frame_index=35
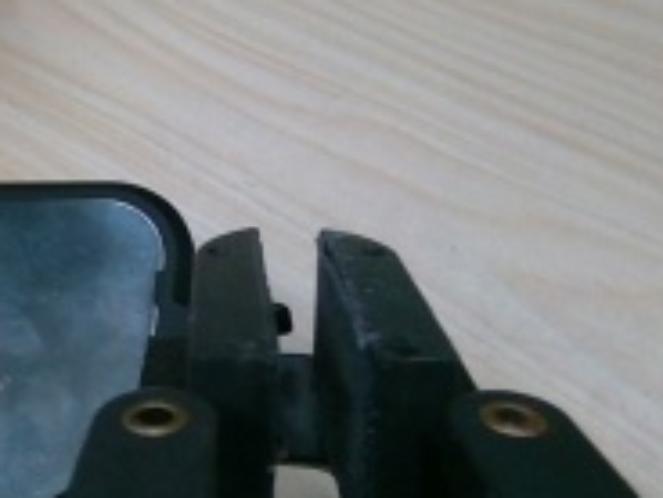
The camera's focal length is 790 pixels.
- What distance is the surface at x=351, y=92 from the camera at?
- 26.2 cm.
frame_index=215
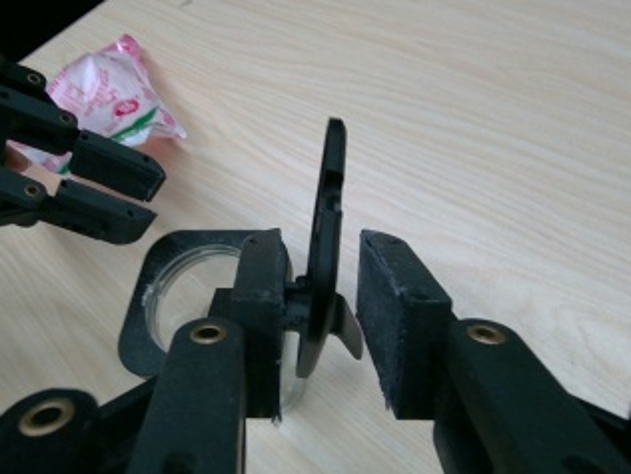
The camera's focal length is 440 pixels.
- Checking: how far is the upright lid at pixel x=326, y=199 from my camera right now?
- 9.6 cm.
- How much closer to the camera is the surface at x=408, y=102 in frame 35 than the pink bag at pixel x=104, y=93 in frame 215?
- 7.4 cm.
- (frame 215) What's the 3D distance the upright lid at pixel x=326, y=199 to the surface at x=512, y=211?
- 23.6 cm.
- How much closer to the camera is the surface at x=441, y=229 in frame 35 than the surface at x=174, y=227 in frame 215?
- 8.6 cm.
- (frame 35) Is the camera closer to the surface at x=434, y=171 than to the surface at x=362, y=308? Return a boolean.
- False
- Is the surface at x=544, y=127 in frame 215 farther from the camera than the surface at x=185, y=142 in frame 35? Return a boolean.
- True
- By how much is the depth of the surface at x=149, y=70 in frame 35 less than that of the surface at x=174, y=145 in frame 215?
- 9.8 cm.
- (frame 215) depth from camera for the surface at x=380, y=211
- 30.7 cm.
